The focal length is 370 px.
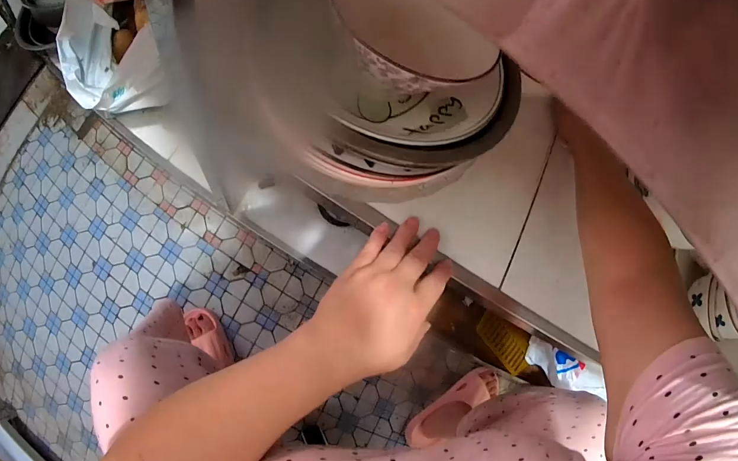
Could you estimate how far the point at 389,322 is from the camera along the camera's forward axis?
27.2cm

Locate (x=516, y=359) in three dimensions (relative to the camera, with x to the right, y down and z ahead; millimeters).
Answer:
(244, 224, 560)

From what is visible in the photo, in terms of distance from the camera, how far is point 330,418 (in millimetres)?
693

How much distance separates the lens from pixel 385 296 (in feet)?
0.921

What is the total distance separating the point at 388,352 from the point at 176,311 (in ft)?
1.133

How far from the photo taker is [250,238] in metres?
0.740

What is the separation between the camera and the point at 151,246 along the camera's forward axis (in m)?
0.674

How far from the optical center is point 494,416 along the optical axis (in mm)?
479

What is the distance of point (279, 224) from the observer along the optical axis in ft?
2.104

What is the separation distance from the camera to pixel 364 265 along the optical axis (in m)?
0.309

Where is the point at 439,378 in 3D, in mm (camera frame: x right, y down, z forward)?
(153, 343, 783)

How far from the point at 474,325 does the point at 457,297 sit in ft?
0.211

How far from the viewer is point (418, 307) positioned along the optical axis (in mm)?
291

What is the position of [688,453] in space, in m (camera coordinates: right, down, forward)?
(0.163, 0.125, 0.110)
